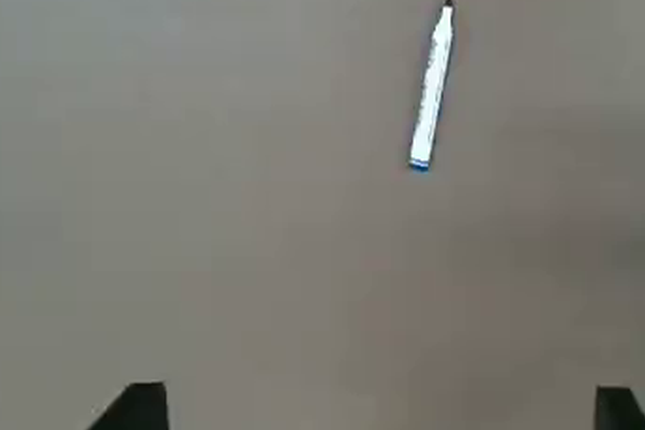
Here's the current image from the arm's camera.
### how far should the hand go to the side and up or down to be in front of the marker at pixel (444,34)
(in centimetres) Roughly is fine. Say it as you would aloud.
Two centimetres to the right, ten centimetres up.

